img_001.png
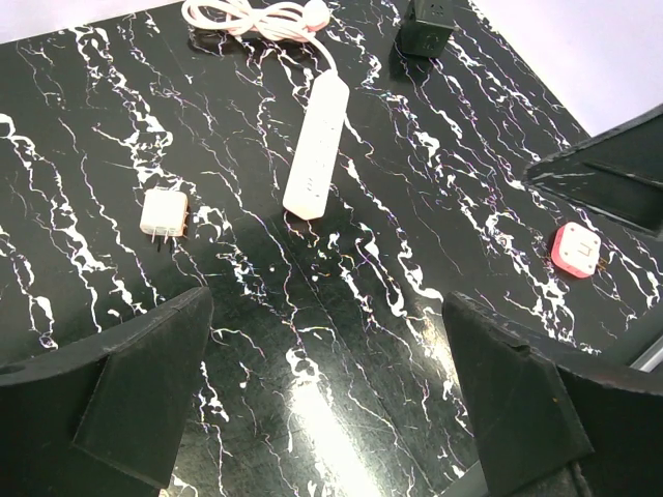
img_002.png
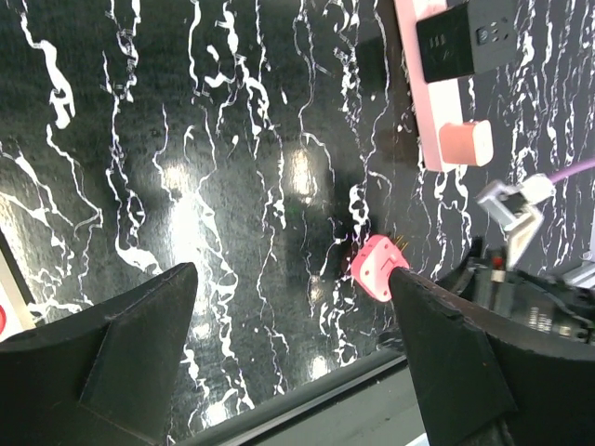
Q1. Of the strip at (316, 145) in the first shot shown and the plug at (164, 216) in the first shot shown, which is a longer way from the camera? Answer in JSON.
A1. {"answer": "strip"}

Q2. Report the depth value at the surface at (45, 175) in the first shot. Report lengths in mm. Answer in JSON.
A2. {"answer_mm": 443}

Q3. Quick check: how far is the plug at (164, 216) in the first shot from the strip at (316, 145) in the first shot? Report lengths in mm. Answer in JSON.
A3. {"answer_mm": 193}

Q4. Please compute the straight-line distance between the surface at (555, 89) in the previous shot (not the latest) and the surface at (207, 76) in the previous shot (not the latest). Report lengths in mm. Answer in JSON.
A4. {"answer_mm": 544}

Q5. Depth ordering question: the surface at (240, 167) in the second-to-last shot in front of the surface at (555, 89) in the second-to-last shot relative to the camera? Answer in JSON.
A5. {"answer": true}

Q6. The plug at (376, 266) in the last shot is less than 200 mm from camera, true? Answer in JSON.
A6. {"answer": false}

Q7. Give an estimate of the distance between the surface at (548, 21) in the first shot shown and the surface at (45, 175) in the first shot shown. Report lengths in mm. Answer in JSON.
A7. {"answer_mm": 756}

